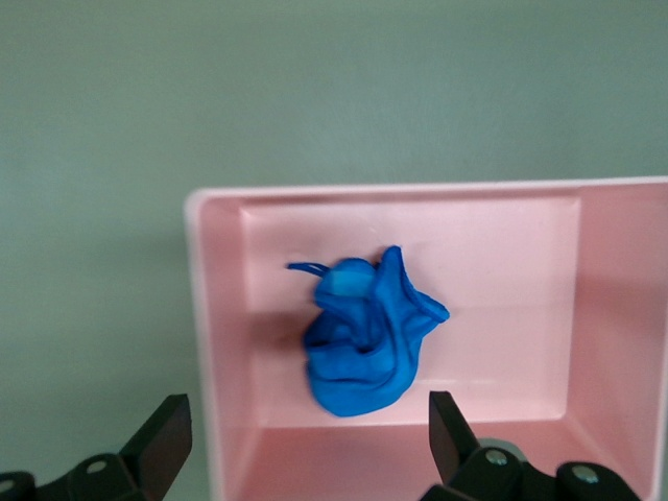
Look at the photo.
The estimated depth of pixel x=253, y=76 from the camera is 33.6 cm.
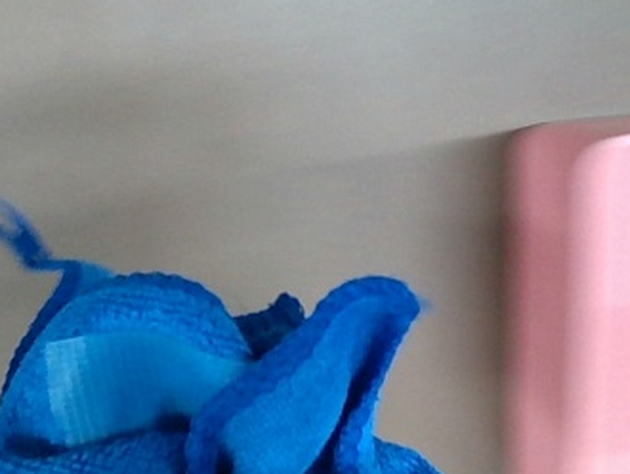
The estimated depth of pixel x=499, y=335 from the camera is 40.2 cm.
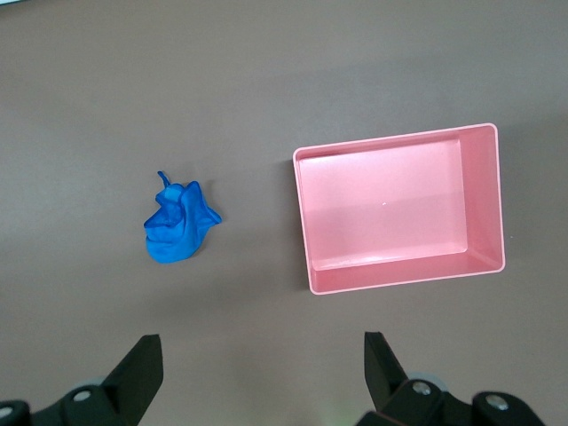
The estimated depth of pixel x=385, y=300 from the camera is 66.5 cm.
